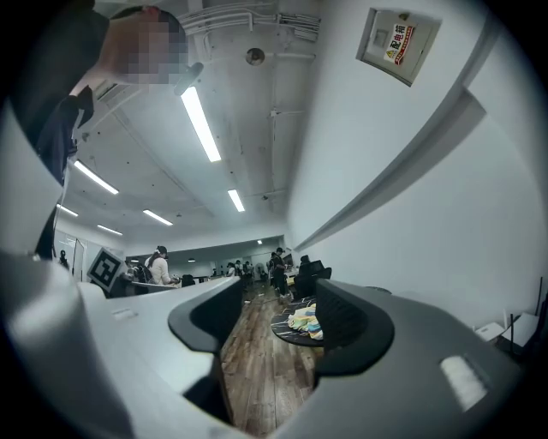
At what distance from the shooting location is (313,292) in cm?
158.6

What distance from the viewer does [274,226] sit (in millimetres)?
4972

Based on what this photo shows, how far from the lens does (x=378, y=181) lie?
84.7cm

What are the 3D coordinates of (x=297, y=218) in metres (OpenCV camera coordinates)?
(0.523, 0.076, 3.260)

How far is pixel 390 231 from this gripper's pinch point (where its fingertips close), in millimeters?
1214

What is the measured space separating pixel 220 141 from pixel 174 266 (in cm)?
540.6

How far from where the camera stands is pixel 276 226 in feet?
16.332

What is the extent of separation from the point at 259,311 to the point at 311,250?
1989mm

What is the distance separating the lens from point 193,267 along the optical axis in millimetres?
4643

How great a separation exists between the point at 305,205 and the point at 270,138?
4.825 ft

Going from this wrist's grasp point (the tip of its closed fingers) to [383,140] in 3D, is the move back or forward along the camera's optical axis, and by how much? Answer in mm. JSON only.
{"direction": "forward", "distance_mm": 534}

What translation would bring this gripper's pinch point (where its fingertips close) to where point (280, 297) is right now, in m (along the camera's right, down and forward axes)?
(0.114, 2.586, 3.595)

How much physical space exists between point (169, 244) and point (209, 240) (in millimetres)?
1786

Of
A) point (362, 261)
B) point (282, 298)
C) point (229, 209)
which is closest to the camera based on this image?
point (362, 261)

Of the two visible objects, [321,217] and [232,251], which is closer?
[321,217]

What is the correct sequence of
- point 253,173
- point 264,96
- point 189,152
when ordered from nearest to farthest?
point 264,96 → point 189,152 → point 253,173

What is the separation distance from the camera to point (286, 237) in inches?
191.99

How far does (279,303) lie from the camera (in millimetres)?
3127

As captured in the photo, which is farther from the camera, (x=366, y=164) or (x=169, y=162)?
(x=169, y=162)

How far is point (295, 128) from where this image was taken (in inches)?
79.00

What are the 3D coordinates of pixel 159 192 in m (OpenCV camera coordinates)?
(-3.467, -0.671, 3.009)

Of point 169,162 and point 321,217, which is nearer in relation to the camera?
point 321,217

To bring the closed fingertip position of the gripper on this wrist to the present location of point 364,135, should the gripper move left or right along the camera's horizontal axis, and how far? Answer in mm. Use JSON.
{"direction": "right", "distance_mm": 678}

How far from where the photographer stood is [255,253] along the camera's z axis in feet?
16.711

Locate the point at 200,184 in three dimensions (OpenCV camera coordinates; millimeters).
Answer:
(-2091, -834, 3188)

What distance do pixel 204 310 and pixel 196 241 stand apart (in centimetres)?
548.7

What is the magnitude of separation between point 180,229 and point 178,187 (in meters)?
2.260
